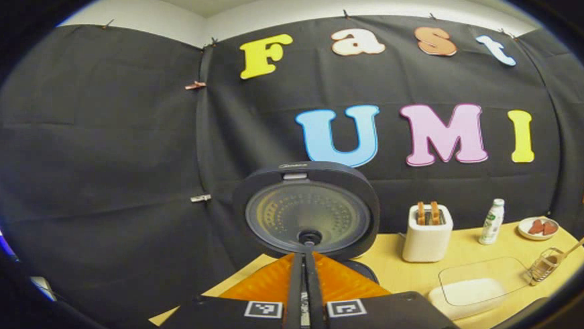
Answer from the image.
true distance pixel (184, 151) to pixel (440, 219): 111.2 cm
pixel (267, 52) / pixel (367, 306) distance: 112.7 cm
distance between pixel (283, 111) and pixel (211, 123): 40.9 cm
depth to pixel (267, 52): 93.3 cm
